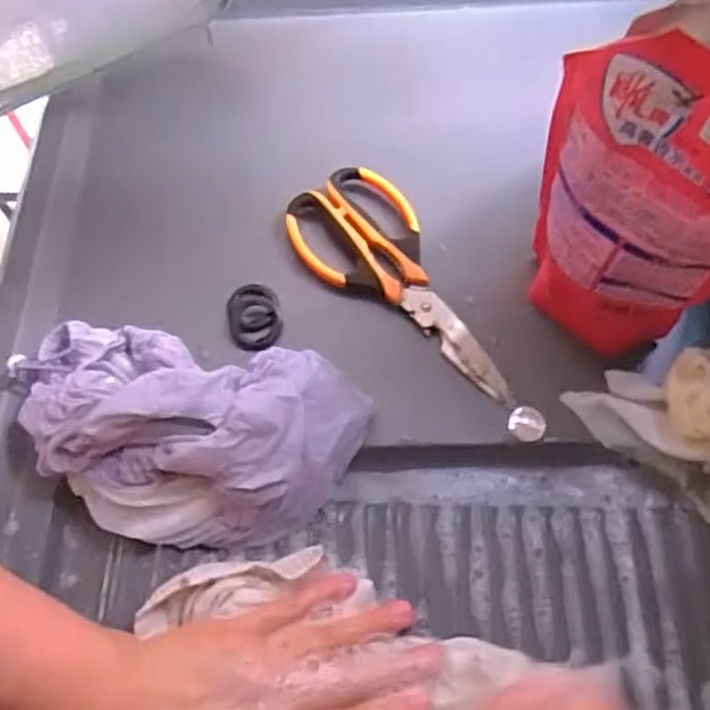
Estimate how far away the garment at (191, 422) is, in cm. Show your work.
Edges: (12, 367), (373, 415)
Physical span across the view ≈ 21.5 cm
Apparent span = √((373 − 12)² + (415 − 367)²) = 364 px
Focal length ≈ 760 px
Distance = focal length × physical span / apparent span = 760 × 21.5 / 364 = 44.9 cm
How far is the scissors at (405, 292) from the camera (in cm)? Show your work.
Edges: (284, 225), (505, 379)
Physical span across the view ≈ 18.4 cm
Apparent span = √((505 − 284)² + (379 − 225)²) = 269 px
Distance = focal length × physical span / apparent span = 760 × 18.4 / 269 = 52.0 cm
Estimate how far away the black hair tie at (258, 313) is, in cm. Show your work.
Edges: (255, 283), (255, 352)
Physical span across the view ≈ 4.7 cm
Apparent span = 352 − 283 = 69 px
Distance = focal length × physical span / apparent span = 760 × 4.7 / 69 = 51.8 cm
